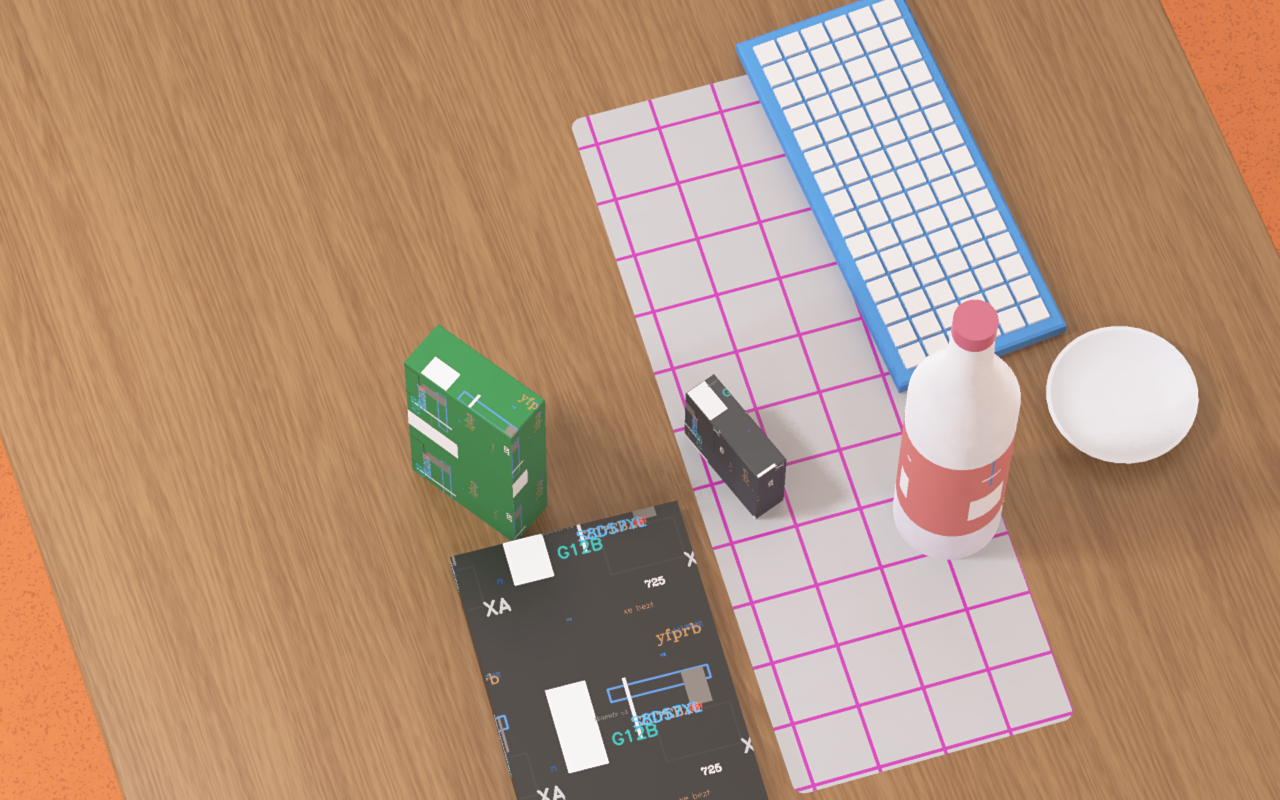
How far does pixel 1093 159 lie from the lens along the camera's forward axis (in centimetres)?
368.2

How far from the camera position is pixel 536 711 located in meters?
3.475

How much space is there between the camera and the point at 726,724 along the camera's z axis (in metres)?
3.472

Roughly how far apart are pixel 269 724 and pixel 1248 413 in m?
0.729

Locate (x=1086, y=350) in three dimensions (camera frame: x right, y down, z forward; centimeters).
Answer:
(31.8, -3.5, 360.1)

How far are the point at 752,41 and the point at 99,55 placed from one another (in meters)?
0.479

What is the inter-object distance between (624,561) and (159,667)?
13.03 inches

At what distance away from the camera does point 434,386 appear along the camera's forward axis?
3410mm

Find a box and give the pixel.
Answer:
(735, 446)

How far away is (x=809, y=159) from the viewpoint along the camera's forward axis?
366.1 cm

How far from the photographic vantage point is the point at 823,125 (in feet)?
12.050

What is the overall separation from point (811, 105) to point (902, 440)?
0.338m

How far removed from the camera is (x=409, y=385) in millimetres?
3441

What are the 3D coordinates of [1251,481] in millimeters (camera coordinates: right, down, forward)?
(432, 58, 3572)

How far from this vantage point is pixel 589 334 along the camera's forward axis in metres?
3.618

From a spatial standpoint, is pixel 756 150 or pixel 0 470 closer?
pixel 756 150

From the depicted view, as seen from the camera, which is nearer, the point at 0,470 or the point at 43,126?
the point at 43,126

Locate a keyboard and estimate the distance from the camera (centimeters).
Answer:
(896, 181), 365.3 centimeters
